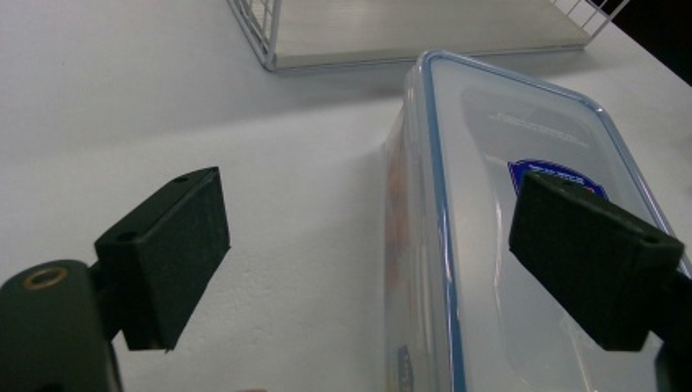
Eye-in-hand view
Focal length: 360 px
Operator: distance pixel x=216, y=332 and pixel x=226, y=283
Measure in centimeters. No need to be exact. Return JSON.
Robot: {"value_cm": 2}
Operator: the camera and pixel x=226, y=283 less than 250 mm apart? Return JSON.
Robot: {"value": true}
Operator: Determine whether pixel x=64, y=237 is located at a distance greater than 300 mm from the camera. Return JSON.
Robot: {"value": false}
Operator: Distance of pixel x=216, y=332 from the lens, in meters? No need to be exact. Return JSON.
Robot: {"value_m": 0.15}
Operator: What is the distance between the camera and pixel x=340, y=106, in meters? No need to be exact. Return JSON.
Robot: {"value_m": 0.24}
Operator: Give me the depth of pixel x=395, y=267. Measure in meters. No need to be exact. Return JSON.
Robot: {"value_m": 0.18}
